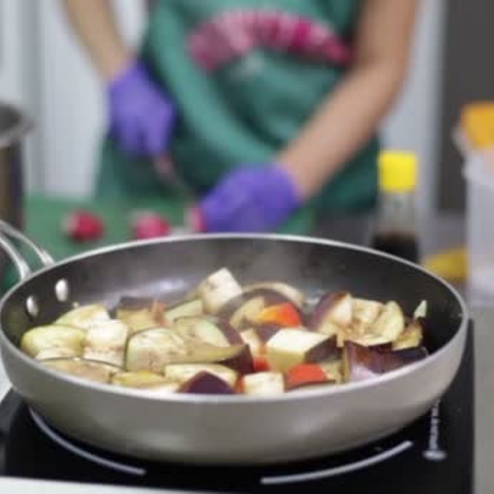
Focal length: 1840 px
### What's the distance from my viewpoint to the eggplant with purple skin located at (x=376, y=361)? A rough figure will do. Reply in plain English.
Around 4 ft.

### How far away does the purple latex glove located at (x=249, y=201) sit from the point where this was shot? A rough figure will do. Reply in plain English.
Close to 7 ft.

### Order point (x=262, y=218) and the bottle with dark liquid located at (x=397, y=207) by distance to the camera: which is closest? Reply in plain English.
The bottle with dark liquid located at (x=397, y=207) is closest.

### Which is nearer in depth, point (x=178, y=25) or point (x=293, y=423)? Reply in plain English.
That would be point (x=293, y=423).

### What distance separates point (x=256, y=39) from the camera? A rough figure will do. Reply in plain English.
The depth is 7 ft.

